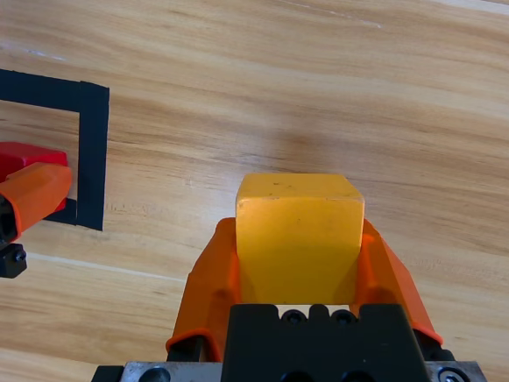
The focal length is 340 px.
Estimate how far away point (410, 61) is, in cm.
21.6
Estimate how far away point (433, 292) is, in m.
0.257
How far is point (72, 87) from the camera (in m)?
0.228
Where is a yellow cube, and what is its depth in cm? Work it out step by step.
Pixel: (300, 221)
Endpoints: (236, 238), (360, 238)
Apparent size = 360 - 236 = 124 px
Real size ≈ 4.2 cm
Depth = focal length × real size / apparent size = 340 × 4.2 / 124 = 11.5 cm
